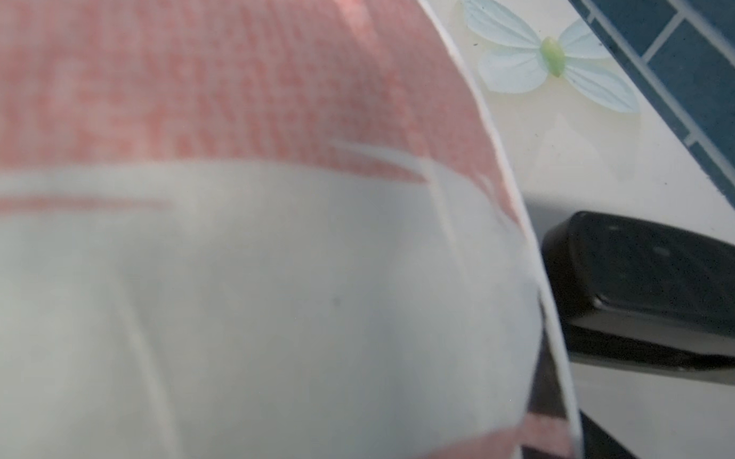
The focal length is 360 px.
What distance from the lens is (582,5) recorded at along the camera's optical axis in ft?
1.018

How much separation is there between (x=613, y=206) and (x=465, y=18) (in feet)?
0.421

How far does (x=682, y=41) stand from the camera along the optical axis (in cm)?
24.5

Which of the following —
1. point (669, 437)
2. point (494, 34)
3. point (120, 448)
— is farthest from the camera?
point (494, 34)

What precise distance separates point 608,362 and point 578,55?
0.164 meters

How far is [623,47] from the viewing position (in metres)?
0.285

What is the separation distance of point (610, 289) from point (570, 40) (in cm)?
17.9

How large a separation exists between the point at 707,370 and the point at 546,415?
77 mm

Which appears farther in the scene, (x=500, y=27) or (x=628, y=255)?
(x=500, y=27)

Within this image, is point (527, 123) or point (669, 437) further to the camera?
point (527, 123)

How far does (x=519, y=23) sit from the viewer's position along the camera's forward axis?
21.6 centimetres

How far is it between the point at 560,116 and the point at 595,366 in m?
0.114

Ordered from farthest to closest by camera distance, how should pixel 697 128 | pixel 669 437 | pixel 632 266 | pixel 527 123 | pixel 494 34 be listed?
1. pixel 697 128
2. pixel 494 34
3. pixel 527 123
4. pixel 669 437
5. pixel 632 266

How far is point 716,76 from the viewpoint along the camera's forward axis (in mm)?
233

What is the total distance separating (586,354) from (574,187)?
0.075m

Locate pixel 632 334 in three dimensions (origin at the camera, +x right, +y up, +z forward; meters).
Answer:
(0.070, -0.025, 0.102)

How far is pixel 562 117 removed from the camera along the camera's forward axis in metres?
0.186

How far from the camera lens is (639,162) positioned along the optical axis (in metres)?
0.180

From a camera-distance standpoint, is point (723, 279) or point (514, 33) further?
point (514, 33)

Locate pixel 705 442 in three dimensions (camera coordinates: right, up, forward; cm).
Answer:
(10.9, -6.4, 12.8)

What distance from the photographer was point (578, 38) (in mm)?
217

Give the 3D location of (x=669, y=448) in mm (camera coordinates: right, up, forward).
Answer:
(96, -64, 126)

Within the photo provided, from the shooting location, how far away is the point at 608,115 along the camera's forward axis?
0.192 m
